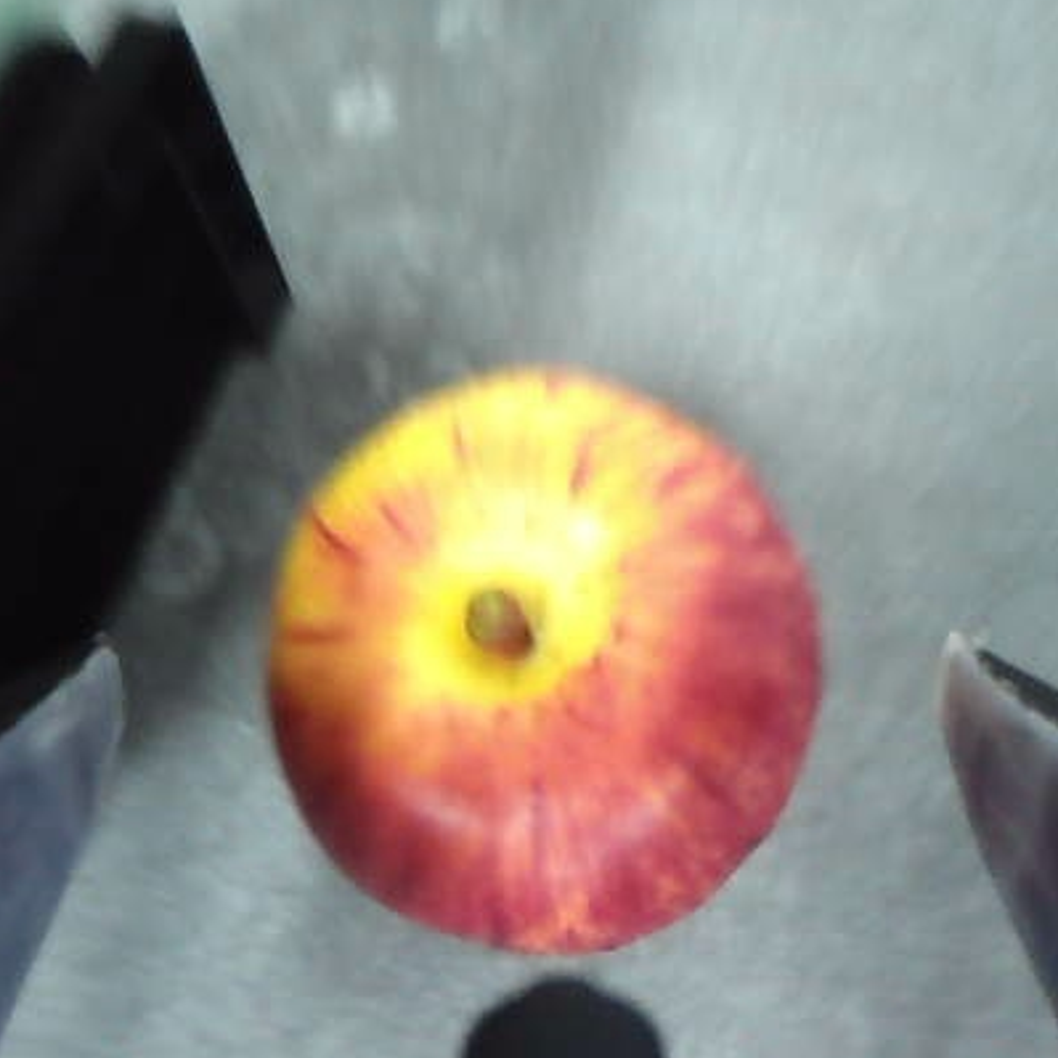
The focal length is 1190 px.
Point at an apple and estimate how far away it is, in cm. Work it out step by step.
Pixel: (547, 653)
Opposite edges: (277, 578), (808, 744)
Apparent size = sqrt((808 - 277)**2 + (744 - 578)**2) = 556 px
True size ~ 6.9 cm
Distance = focal length * true size / apparent size = 1190 * 6.9 / 556 = 14.8 cm
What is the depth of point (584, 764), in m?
0.130
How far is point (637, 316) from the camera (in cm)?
22.5
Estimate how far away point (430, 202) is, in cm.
23.6
